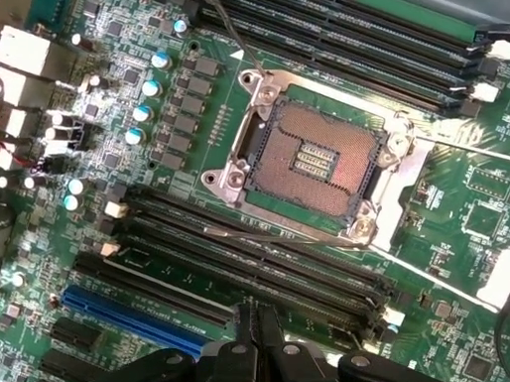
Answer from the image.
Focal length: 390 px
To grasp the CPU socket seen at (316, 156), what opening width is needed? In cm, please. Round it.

I'd say 9 cm.

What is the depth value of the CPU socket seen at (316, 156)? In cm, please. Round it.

Depth: 20 cm.

